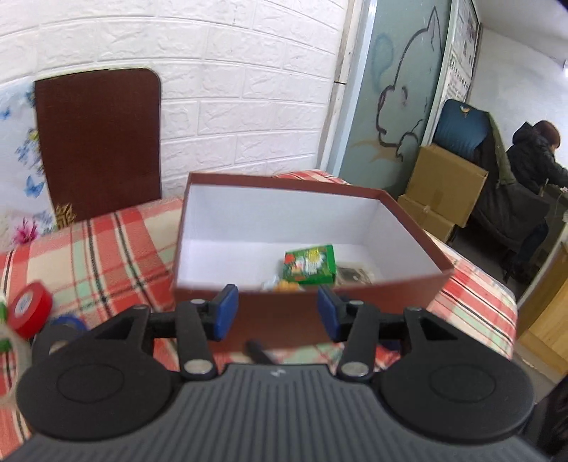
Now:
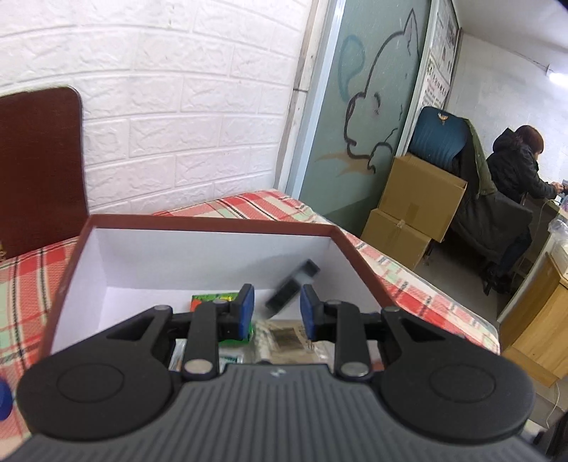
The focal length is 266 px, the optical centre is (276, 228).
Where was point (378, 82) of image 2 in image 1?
[406, 76]
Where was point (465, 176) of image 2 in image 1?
[486, 166]
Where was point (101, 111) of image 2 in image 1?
[176, 93]
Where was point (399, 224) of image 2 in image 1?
[424, 210]
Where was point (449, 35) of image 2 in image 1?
[469, 30]
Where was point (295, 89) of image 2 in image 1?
[336, 82]
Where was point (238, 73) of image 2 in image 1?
[289, 66]
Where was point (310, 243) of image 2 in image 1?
[363, 205]
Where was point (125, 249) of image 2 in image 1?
[216, 204]
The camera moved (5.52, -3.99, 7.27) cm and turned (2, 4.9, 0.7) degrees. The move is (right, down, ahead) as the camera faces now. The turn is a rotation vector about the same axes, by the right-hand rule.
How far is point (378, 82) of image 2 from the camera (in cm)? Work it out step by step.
Same point in image 1: (406, 76)
Lens distortion: too large to triangulate
Depth ≈ 82.0 cm
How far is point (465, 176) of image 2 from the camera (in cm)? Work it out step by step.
Same point in image 1: (486, 166)
Lens distortion: too large to triangulate
Depth ≈ 112.8 cm
